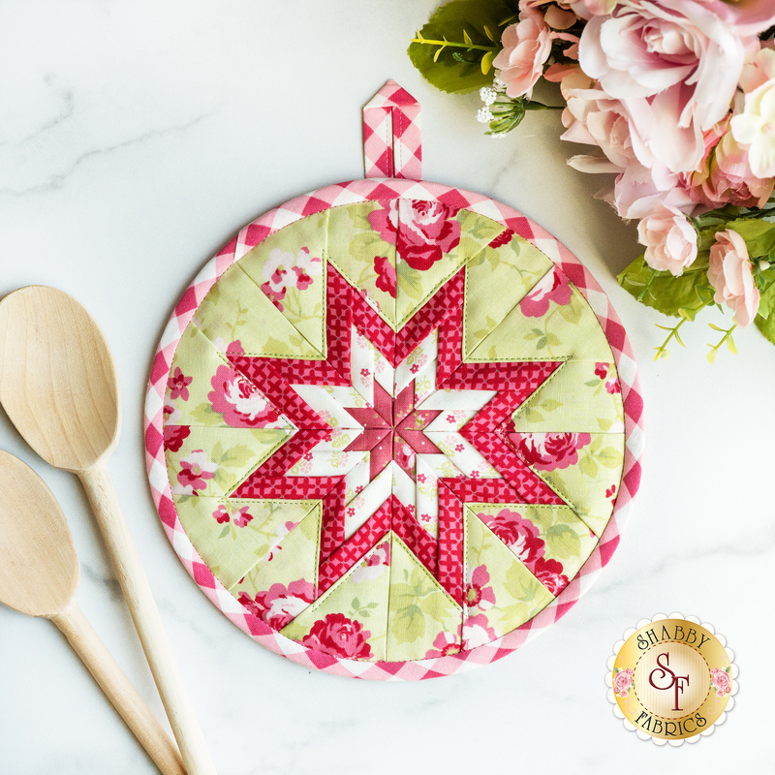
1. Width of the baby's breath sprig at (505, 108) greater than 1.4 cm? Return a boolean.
True
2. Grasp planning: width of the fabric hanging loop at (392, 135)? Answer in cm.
2.9 cm
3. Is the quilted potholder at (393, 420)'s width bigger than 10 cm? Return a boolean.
True
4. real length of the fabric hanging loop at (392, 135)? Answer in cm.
4.8 cm
